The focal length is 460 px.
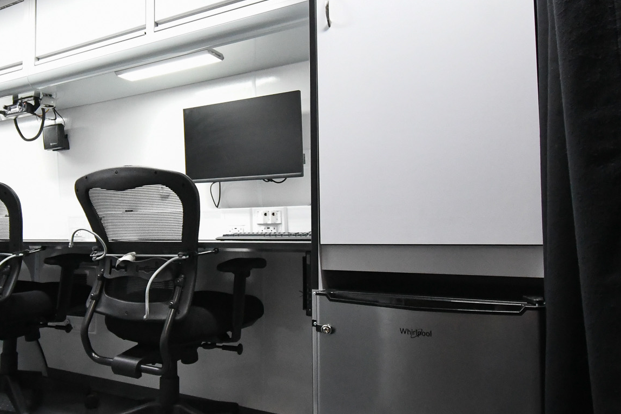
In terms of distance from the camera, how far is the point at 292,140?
226 cm

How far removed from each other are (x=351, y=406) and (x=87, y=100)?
2.59 metres

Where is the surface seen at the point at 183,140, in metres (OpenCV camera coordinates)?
(-0.77, -0.40, 2.65)

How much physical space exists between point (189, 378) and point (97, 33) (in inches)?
77.2

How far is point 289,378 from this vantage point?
88.6 inches

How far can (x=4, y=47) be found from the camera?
2642 millimetres

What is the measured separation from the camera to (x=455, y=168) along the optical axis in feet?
4.39

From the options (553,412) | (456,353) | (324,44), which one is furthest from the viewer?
(324,44)

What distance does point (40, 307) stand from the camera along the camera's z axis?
6.85ft

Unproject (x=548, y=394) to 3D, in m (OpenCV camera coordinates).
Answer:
(0.28, 0.23, 0.63)

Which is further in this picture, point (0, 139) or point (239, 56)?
point (0, 139)

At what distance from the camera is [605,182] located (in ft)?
1.55

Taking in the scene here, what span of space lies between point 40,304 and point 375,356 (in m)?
1.70

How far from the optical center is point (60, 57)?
2.46 meters

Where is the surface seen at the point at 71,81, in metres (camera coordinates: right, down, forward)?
(-1.41, -0.73, 2.49)

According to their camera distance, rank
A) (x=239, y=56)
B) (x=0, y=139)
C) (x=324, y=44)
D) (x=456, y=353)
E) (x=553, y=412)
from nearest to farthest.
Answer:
(x=553, y=412), (x=456, y=353), (x=324, y=44), (x=239, y=56), (x=0, y=139)

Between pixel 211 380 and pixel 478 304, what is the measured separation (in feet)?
5.41

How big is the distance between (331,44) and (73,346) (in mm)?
2480

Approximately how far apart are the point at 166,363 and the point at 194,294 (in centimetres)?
39

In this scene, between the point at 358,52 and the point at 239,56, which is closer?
the point at 358,52

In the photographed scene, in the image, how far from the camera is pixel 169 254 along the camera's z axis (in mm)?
1758

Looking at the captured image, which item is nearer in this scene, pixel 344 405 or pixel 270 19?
pixel 344 405

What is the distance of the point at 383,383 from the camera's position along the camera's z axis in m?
1.30
